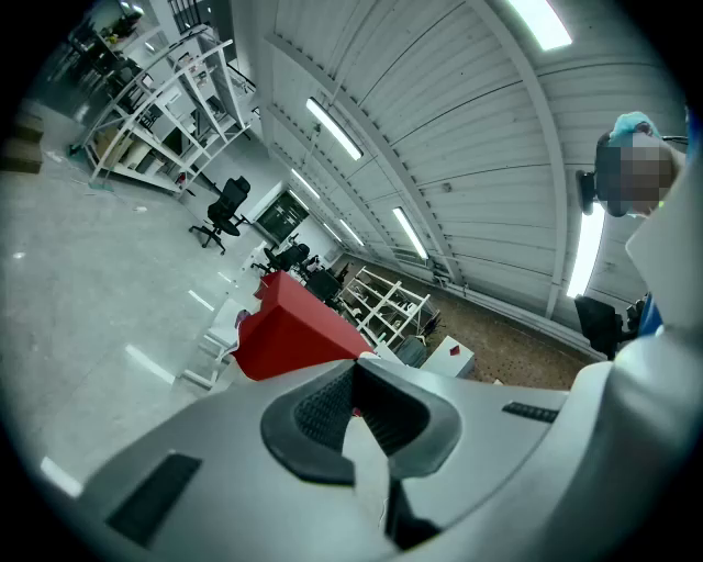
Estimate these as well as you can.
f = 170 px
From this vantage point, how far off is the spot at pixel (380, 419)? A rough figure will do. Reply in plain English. From the viewpoint of this photo, the spot at pixel (380, 419) is 8 cm away.
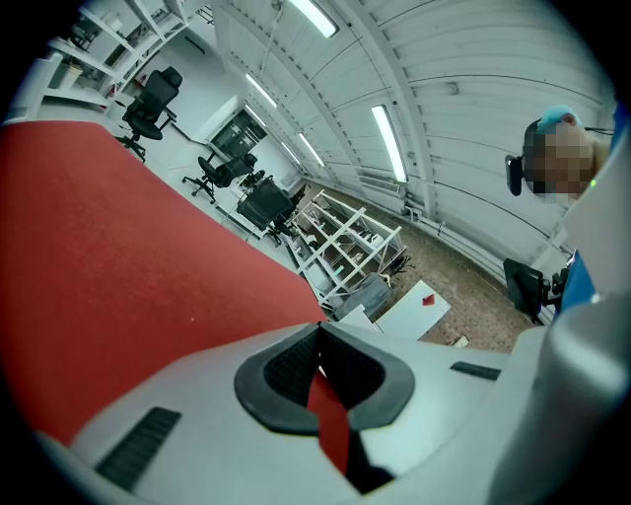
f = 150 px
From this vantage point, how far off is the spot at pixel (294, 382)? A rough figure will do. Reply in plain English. From the viewpoint of this photo, the spot at pixel (294, 382) is 8 cm away.
